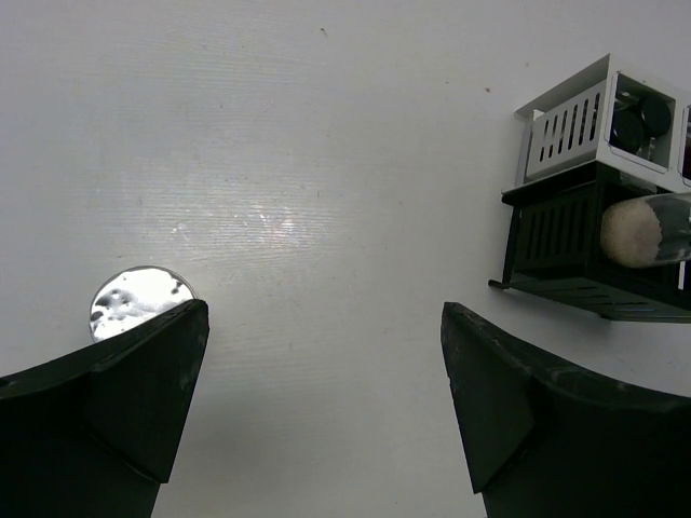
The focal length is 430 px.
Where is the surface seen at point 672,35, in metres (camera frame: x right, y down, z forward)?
(0.488, -0.333, 0.614)

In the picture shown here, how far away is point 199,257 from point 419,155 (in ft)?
0.85

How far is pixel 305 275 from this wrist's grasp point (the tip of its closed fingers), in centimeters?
27.0

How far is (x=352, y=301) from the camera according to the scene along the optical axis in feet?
1.41

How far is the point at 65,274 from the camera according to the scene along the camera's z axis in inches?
14.04

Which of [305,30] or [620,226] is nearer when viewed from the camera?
[620,226]

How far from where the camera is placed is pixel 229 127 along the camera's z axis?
0.41m

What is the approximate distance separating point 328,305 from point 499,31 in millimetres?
402

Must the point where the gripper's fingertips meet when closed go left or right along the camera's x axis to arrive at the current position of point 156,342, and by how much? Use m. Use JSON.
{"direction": "left", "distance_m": 0.041}

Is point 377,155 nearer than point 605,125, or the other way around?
point 605,125

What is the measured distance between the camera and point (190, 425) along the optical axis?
37.4cm

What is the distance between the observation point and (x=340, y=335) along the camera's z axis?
1.387 feet

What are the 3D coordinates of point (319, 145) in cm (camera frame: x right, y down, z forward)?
(-1.9, -12.1, 43.5)

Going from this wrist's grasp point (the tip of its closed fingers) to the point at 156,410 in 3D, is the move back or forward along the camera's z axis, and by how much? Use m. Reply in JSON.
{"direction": "back", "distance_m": 0.041}

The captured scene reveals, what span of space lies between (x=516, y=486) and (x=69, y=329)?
0.38 metres

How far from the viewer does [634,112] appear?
402 millimetres

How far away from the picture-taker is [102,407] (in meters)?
0.08

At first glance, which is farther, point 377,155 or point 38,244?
point 377,155

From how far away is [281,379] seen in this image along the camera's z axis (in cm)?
40.2

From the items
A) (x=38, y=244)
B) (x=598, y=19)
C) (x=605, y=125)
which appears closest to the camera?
(x=38, y=244)

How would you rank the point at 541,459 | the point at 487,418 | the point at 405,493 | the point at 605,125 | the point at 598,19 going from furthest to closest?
the point at 598,19 > the point at 405,493 > the point at 605,125 > the point at 487,418 > the point at 541,459

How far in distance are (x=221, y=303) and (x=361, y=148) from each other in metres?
0.21

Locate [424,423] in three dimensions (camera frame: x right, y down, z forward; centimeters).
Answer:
(9.1, 16.7, 44.0)

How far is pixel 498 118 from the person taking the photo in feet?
1.66

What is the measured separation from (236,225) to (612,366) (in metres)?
0.48

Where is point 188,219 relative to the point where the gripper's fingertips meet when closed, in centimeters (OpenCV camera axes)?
(-13.2, -5.7, 24.1)

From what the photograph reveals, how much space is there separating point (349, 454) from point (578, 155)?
364mm
